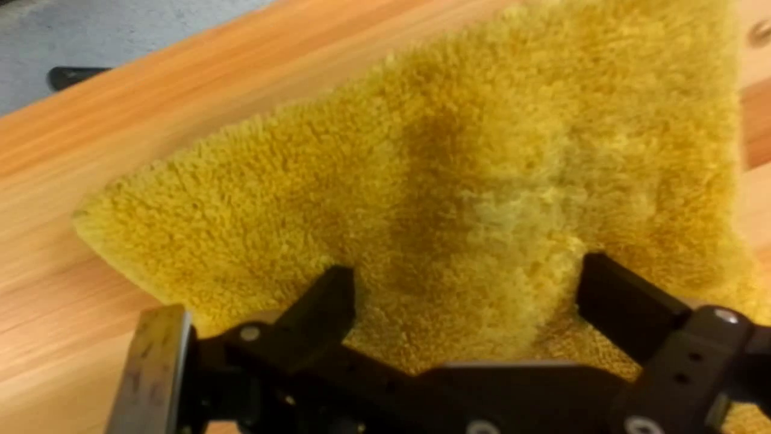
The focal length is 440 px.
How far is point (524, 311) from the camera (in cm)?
14.9
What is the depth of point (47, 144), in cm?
13.3
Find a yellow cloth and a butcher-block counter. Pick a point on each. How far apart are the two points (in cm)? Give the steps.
Yellow cloth: pixel (433, 199), depth ≈ 13.9 cm
Butcher-block counter: pixel (241, 72), depth ≈ 13.1 cm
Offset across the image ≈ 6.9 cm
Depth offset = 13.9 - 13.1 = 0.8 cm
Distance = √(offset across the image² + depth offset²) = √(6.9² + 0.8²) = 6.9 cm
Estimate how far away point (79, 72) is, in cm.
67.1
